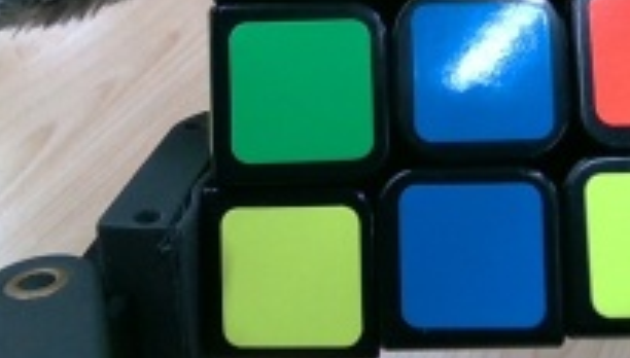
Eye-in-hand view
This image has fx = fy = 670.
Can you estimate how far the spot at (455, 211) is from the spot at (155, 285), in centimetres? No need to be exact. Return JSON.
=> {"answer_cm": 3}
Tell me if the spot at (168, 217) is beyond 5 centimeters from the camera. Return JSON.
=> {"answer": true}
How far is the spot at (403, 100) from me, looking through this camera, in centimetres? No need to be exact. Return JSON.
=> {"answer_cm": 8}
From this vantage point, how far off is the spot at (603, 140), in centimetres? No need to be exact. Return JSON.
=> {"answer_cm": 7}
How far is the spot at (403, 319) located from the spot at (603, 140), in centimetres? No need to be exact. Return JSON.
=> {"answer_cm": 3}
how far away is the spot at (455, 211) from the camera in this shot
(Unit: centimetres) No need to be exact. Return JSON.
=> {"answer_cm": 7}
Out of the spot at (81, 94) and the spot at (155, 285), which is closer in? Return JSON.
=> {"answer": "spot at (155, 285)"}
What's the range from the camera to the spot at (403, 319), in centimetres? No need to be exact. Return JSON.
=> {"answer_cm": 7}
